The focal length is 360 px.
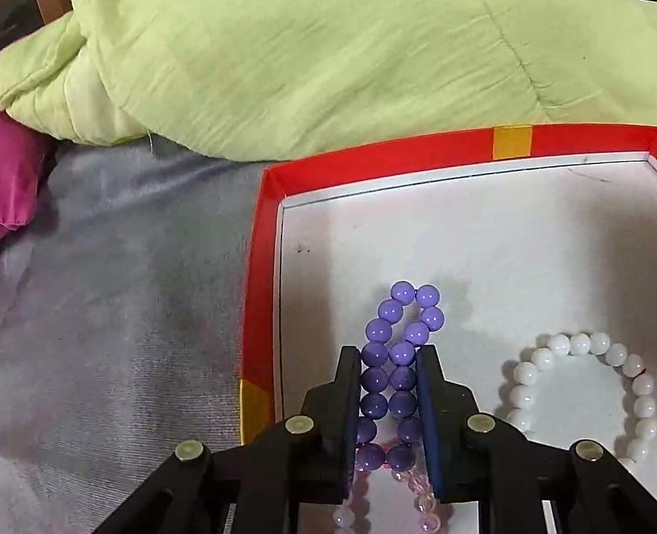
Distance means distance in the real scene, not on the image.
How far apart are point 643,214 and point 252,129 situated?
25.0 centimetres

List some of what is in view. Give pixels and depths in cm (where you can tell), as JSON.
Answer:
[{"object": "purple bead bracelet", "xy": [404, 313]}, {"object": "light green quilt", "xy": [383, 34], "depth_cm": 17.6}, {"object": "white bead bracelet", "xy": [582, 345]}, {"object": "red box lid", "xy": [266, 190], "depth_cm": 18.2}]

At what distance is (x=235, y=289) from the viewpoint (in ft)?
0.613

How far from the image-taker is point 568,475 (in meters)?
0.054

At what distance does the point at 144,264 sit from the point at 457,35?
244 millimetres

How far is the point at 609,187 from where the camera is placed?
16.2 centimetres

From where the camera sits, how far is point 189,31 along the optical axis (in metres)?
0.169

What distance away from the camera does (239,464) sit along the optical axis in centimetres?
7.1

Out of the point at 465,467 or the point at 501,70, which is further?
the point at 501,70

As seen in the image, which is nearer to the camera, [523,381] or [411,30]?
[523,381]

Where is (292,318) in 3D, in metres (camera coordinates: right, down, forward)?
(-0.017, 0.024, 0.163)

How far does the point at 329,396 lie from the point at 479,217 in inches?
4.92

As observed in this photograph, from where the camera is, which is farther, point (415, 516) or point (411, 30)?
point (411, 30)

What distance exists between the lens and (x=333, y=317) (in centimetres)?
15.8

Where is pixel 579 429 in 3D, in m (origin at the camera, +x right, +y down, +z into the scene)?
(0.092, 0.063, 0.100)

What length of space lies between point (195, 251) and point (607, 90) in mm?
300

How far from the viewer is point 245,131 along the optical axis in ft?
0.721

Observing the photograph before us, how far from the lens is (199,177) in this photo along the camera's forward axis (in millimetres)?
266
